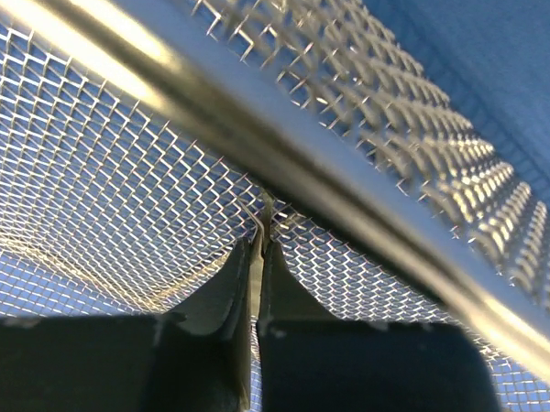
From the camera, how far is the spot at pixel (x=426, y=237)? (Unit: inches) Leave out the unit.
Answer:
3
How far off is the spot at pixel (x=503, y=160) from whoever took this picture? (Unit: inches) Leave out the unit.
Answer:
4
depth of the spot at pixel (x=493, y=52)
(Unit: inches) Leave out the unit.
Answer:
3
